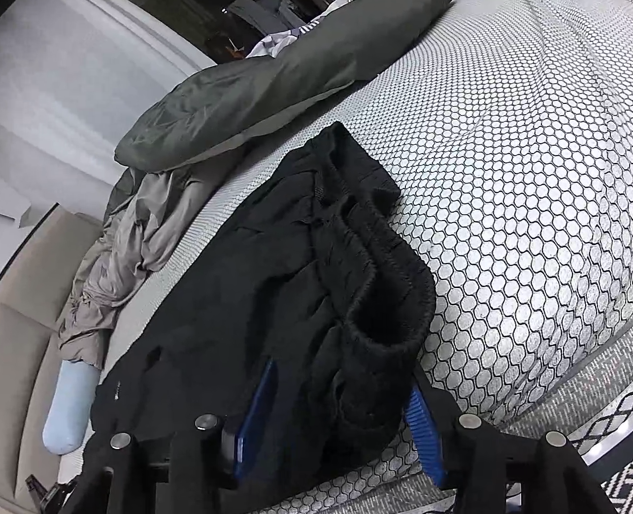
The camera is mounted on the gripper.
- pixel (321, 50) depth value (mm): 454
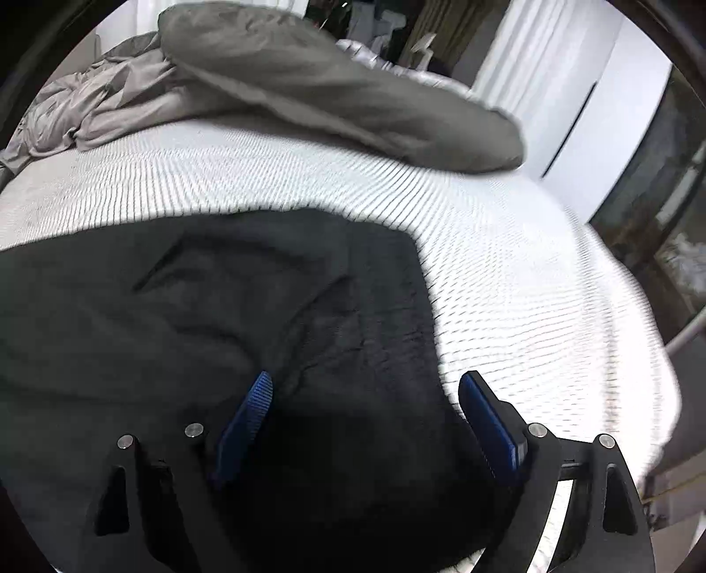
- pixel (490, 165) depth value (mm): 447
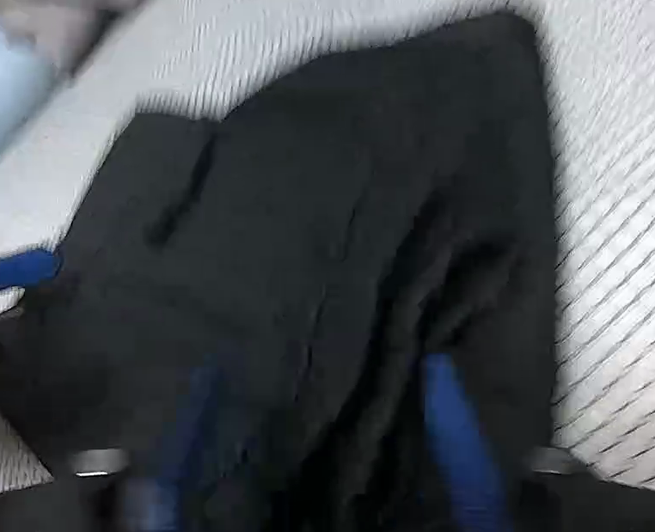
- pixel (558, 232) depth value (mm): 170
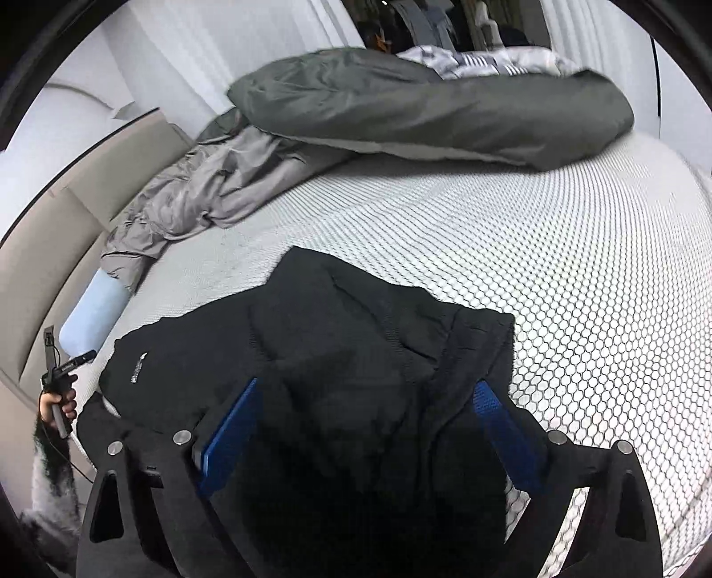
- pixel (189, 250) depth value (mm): 696
